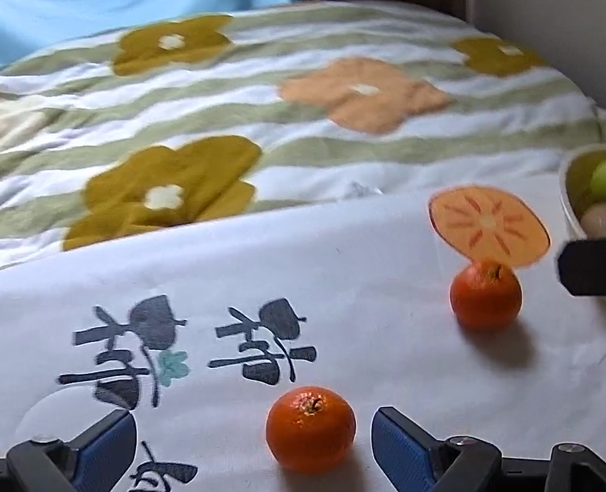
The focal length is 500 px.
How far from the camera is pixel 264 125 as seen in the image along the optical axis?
0.738 m

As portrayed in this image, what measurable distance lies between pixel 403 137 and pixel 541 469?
68.4 centimetres

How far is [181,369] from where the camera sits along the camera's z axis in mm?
230

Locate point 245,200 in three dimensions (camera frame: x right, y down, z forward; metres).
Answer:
(-0.068, -0.055, 0.593)

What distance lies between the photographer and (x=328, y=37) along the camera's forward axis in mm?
1000

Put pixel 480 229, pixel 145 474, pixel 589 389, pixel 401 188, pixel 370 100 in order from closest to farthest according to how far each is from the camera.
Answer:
pixel 145 474 → pixel 589 389 → pixel 480 229 → pixel 401 188 → pixel 370 100

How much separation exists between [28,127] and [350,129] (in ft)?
1.856

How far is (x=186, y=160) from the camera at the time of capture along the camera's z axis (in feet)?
2.217

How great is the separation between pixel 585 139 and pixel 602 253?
2.420 ft

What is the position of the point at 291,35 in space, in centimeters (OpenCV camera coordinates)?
(-1.6, -45.7, 100.6)

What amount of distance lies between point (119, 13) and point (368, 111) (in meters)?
0.946

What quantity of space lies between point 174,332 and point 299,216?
0.113 meters

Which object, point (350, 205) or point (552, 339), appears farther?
point (350, 205)

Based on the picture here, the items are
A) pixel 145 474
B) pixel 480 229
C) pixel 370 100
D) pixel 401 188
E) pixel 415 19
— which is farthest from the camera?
pixel 415 19

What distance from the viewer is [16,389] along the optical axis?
216 millimetres

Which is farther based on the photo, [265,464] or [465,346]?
[465,346]

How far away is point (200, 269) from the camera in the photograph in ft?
0.921

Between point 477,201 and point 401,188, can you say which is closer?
point 477,201

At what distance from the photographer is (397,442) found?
0.117 meters

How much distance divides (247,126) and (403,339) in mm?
557

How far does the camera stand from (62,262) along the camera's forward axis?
0.286m

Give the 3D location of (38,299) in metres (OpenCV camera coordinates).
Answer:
(-0.156, 0.029, 0.262)

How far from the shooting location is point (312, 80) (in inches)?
33.67
